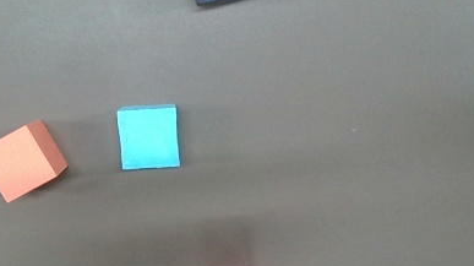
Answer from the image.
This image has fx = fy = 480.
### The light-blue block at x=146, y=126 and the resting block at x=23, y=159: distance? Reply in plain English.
A string stretched from the light-blue block at x=146, y=126 to the resting block at x=23, y=159 would measure 126 millimeters.

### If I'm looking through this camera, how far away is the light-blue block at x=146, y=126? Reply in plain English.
The light-blue block at x=146, y=126 sits 477 millimeters from the camera.

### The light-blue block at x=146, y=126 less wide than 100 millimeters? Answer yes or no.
yes

